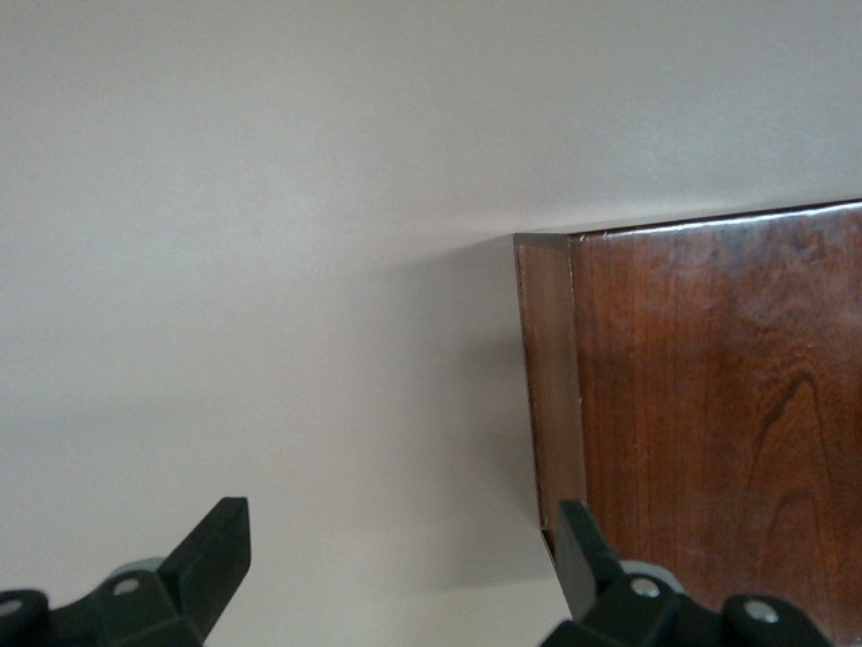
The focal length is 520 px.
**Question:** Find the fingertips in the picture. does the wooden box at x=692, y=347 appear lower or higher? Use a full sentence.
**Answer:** In the picture, the wooden box at x=692, y=347 appears higher than the fingertips.

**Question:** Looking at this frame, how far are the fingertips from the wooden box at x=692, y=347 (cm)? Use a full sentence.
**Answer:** The distance separating the wooden box from the fingertips is 27.1 cm.

